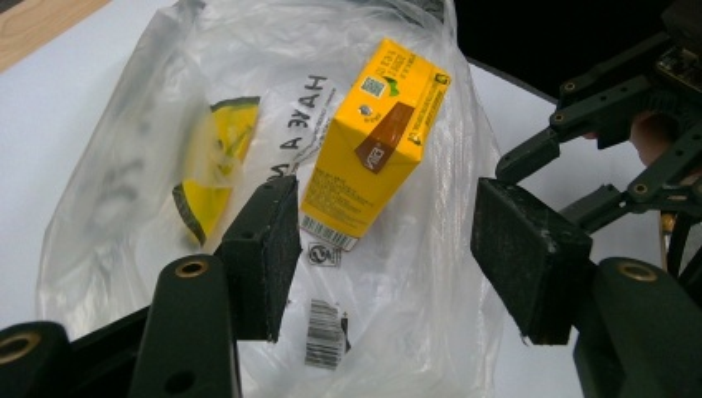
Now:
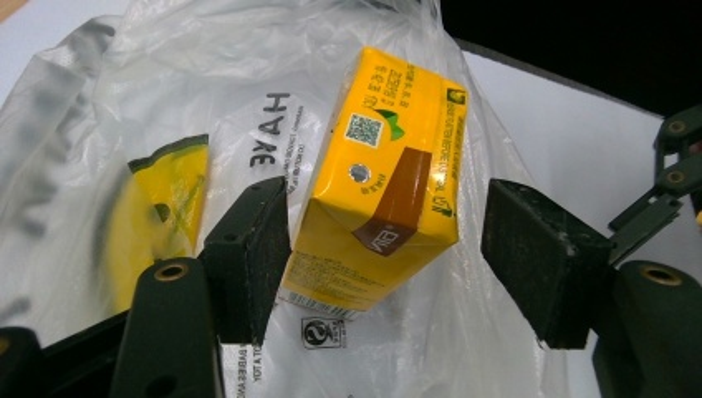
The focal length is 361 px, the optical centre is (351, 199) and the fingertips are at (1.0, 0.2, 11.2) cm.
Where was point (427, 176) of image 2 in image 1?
[409, 120]
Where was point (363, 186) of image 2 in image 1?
[365, 117]
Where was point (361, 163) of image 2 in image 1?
[367, 104]
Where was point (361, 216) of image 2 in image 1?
[361, 135]
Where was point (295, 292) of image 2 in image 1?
[308, 216]
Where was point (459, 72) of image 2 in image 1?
[464, 81]
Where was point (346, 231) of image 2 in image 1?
[351, 148]
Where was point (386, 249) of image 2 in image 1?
[376, 166]
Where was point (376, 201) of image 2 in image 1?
[372, 127]
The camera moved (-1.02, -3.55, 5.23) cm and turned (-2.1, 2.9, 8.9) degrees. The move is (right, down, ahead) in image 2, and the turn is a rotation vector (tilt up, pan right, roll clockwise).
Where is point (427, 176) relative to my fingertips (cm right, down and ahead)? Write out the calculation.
In image 1: (409, 120)
Lens distortion: small
Without the rotation = (409, 120) rotated by (2.1, -2.9, -8.9) degrees = (377, 100)
Disparity in y = 100 − 176 = -76 px
Pixels from centre = 100 − 199 = -99 px
Depth = (focal length × move down − pixels from centre × move ahead) / disparity = (361 × (-3.55) − (-99) × 5.23) / (-76) = (-1281.55 − (-517.77)) / (-76) = -763.78 / (-76) = 10.0 cm
Right of the camera = (x − centre x) × depth / focal length = (427 − 351) × 10.0 / 361 = 2.1 cm
Down from the camera = (y − centre y) × depth / focal length = (176 − 199) × 10.0 / 361 = -0.6 cm
From the fingertips = (right, down, depth) − fingertips = (2.1, -0.6, 10.0) − (1.0, 0.2, 11.2) = (1.1, -0.8, -1.2) cm
Between the fingers? maybe
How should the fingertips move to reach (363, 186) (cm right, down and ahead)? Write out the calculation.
In image 1: (365, 117)
Lens distortion: small
Without the rotation = (365, 117) rotated by (2.1, -2.9, -8.9) degrees = (333, 103)
Disparity in y = 103 − 186 = -83 px
Pixels from centre = 103 − 199 = -96 px
Depth = (focal length × move down − pixels from centre × move ahead) / disparity = (361 × (-3.55) − (-96) × 5.23) / (-83) = (-1281.55 − (-502.08)) / (-83) = -779.47 / (-83) = 9.4 cm
Right of the camera = (x − centre x) × depth / focal length = (363 − 351) × 9.4 / 361 = 0.3 cm
Down from the camera = (y − centre y) × depth / focal length = (186 − 199) × 9.4 / 361 = -0.3 cm
From the fingertips = (right, down, depth) − fingertips = (0.3, -0.3, 9.4) − (1.0, 0.2, 11.2) = (-0.7, -0.5, -1.8) cm
Between the fingers? maybe
